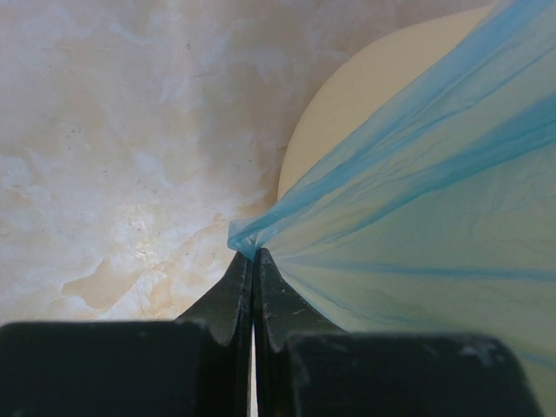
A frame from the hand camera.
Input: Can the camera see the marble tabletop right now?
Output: Yes
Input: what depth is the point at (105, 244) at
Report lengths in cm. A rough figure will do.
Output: 21 cm
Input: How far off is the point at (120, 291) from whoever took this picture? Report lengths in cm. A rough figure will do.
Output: 22 cm
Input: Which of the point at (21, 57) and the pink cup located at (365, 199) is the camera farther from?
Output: No pink cup in view
